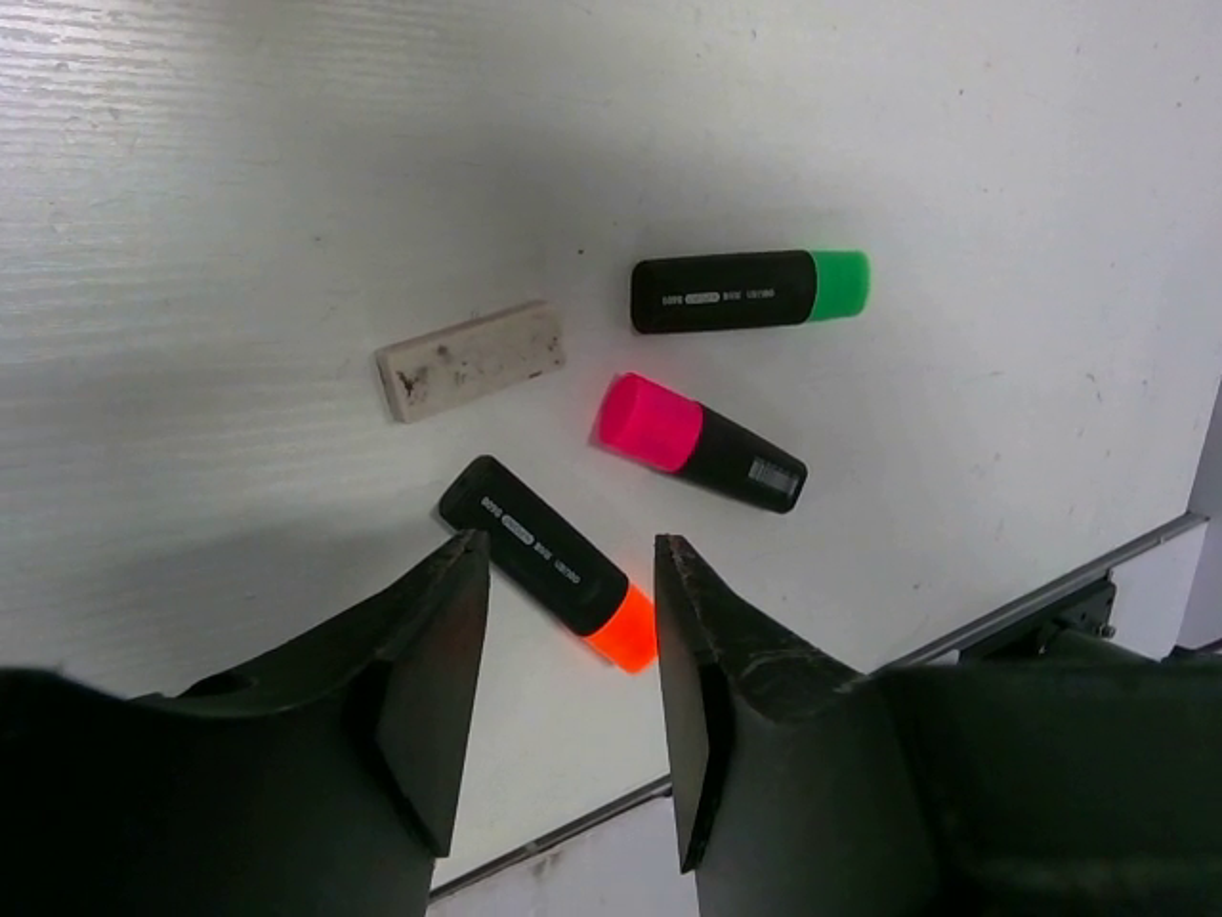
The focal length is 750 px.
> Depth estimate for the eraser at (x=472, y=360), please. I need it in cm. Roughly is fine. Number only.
21
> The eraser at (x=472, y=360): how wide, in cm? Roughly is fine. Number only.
2
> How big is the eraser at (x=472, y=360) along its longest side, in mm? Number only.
56
